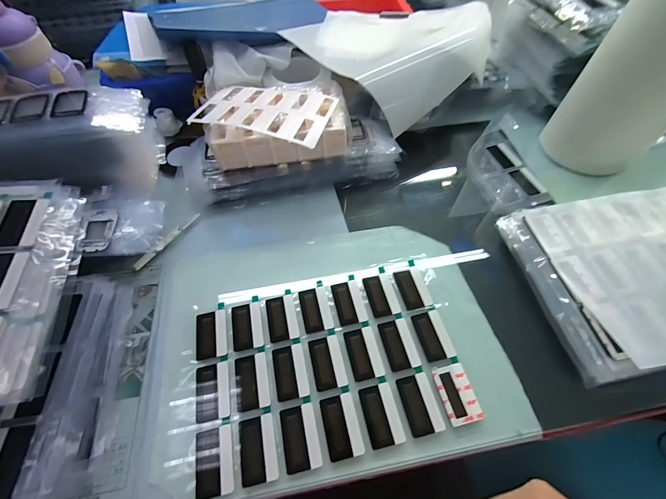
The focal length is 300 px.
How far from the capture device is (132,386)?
318mm

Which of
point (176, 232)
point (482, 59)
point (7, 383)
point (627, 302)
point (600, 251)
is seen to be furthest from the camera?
point (482, 59)

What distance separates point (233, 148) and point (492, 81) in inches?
17.92

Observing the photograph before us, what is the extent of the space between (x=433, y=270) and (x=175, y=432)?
0.34 m

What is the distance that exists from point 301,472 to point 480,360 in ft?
0.71

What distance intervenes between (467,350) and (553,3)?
1.759ft

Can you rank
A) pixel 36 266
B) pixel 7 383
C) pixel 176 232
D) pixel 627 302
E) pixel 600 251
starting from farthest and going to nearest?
pixel 176 232, pixel 600 251, pixel 627 302, pixel 36 266, pixel 7 383

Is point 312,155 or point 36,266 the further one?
point 312,155

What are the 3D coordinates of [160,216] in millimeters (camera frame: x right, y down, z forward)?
(-226, -43, 390)

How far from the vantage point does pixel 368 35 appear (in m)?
0.49

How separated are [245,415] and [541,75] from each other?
0.68m

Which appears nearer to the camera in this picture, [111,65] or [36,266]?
[36,266]

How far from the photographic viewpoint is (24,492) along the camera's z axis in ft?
0.78

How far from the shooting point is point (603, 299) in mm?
318

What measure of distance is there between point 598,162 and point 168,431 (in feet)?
2.23

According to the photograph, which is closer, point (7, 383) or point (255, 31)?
point (7, 383)

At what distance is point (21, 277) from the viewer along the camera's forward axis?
0.27 m

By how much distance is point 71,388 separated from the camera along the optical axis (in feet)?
0.93

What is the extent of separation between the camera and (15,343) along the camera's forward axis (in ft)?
0.80

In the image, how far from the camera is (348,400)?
305 millimetres

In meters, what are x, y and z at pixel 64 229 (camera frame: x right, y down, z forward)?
(-0.274, -0.020, 0.305)

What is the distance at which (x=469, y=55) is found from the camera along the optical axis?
438 millimetres

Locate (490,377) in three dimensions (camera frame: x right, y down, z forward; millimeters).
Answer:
(170, 137, 320)
